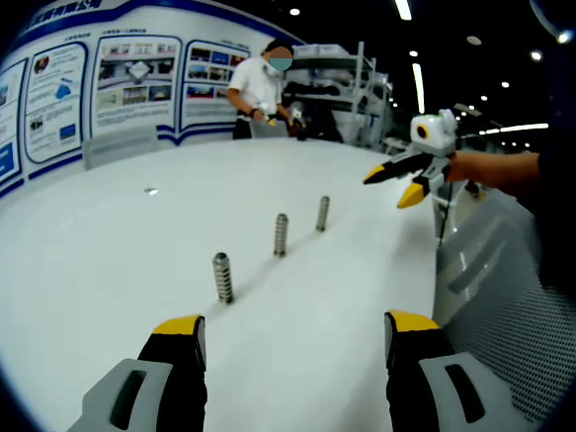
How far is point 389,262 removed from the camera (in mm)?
279

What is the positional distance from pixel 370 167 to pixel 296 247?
755 mm

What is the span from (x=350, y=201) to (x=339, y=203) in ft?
0.13

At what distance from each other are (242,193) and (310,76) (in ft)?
11.63

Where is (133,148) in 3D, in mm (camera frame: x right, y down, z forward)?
(-756, -332, 784)

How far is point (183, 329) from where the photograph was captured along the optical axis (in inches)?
3.22

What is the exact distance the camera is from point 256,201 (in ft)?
1.39

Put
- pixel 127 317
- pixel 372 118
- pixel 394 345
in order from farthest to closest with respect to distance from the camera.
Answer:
pixel 372 118
pixel 127 317
pixel 394 345

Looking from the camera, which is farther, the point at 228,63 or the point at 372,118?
the point at 372,118

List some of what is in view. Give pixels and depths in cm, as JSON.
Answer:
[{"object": "person", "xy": [259, 90], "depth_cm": 133.8}]

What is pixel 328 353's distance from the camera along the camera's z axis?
153mm

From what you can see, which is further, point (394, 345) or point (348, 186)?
point (348, 186)

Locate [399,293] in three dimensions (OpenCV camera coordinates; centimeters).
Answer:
(14.0, 9.6, 22.3)

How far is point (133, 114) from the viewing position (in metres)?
1.43

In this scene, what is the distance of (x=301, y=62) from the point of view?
2.34 meters

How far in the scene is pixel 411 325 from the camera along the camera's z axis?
0.08 metres

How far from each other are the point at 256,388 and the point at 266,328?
6.1cm

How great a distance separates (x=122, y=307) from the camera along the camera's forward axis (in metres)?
0.15
